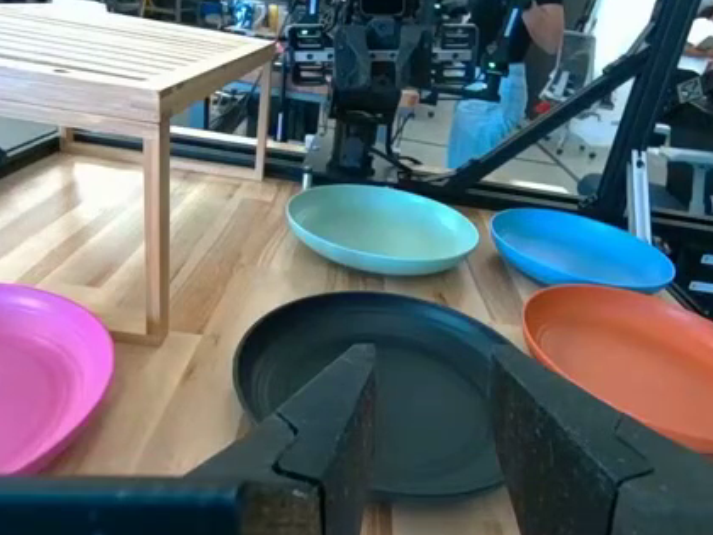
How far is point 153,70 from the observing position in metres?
0.358

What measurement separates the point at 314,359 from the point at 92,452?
14.2 centimetres

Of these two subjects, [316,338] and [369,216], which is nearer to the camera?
[316,338]

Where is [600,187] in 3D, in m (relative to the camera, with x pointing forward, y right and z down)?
(0.729, 0.332, -0.109)

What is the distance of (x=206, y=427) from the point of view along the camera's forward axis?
31.8 centimetres

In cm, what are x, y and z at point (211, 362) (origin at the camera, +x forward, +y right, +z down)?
(37.2, -9.6, 6.3)

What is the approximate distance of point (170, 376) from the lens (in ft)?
1.161

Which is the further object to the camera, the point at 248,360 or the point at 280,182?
the point at 280,182

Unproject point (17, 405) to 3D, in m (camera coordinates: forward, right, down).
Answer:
(0.309, -0.184, 0.075)

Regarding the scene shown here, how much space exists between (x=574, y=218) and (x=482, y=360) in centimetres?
34.1

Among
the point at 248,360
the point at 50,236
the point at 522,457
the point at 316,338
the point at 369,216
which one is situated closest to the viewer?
the point at 522,457

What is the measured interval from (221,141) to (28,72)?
481 millimetres

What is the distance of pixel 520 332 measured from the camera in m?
0.463

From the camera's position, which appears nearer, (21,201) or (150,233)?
(150,233)

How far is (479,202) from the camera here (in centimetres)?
74.9

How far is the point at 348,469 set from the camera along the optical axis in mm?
72

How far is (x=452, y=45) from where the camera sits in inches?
21.53

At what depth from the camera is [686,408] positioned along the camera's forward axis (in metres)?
0.378

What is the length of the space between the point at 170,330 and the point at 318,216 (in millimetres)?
244

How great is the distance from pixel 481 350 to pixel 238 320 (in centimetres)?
18.4

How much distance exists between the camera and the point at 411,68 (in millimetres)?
540

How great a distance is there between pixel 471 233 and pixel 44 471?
420 mm

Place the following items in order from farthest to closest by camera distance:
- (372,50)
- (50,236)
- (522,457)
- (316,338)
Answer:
(372,50) > (50,236) > (316,338) > (522,457)
